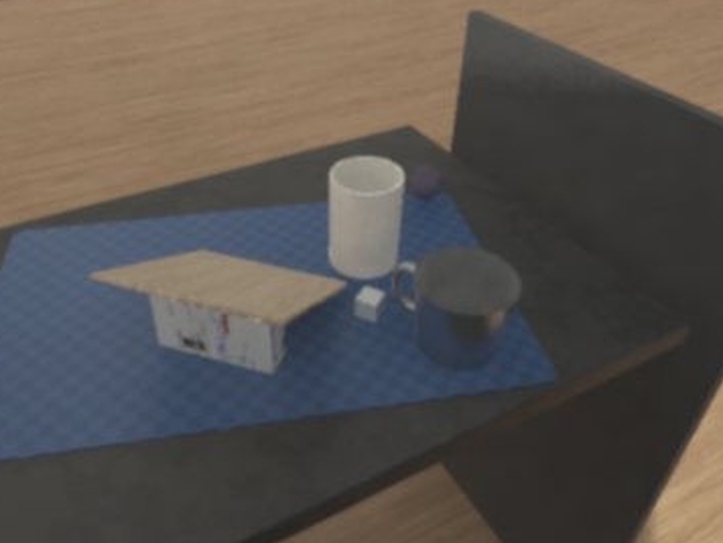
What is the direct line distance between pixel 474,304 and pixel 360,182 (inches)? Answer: 7
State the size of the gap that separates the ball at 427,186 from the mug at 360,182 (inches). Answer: 3
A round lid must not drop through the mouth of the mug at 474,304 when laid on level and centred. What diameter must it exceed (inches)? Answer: 4
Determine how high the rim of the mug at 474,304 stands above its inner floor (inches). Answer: 3
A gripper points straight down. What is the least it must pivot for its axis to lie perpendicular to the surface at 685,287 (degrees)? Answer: 90
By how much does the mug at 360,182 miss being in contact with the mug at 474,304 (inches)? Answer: 2
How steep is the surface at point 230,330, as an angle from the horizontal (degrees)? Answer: 90
